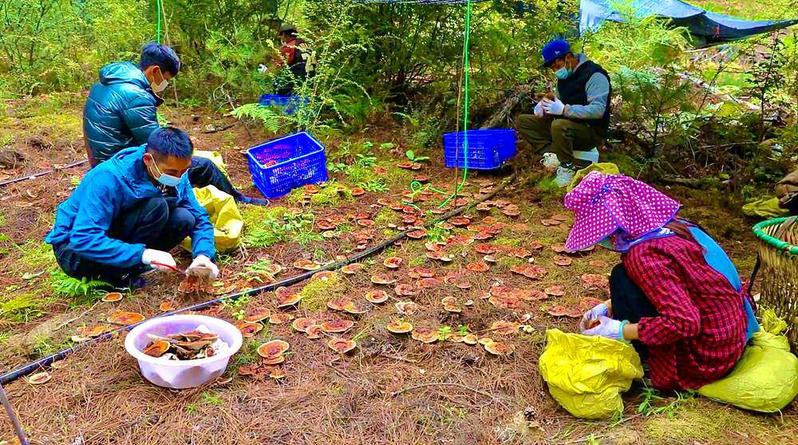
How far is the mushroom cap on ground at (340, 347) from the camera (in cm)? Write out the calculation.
Opposite edges: (327, 344), (356, 348)
Actual size ≈ 17.7 cm
Apparent size = √((356 − 327)² + (348 − 344)²) = 29 px
Focal length ≈ 560 px
Distance from the camera = focal length × actual size ÷ apparent size = 560 × 17.7 ÷ 29 = 341.8 cm
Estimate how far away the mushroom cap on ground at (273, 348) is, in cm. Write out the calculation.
Opposite edges: (258, 354), (289, 344)
Actual size ≈ 19.8 cm
Apparent size = √((289 − 258)² + (354 − 344)²) = 33 px
Distance from the camera = focal length × actual size ÷ apparent size = 560 × 19.8 ÷ 33 = 336.0 cm
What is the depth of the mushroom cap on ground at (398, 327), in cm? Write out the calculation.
Opposite edges: (386, 327), (413, 327)
Actual size ≈ 17.4 cm
Apparent size = 413 − 386 = 27 px
Distance from the camera = focal length × actual size ÷ apparent size = 560 × 17.4 ÷ 27 = 360.9 cm
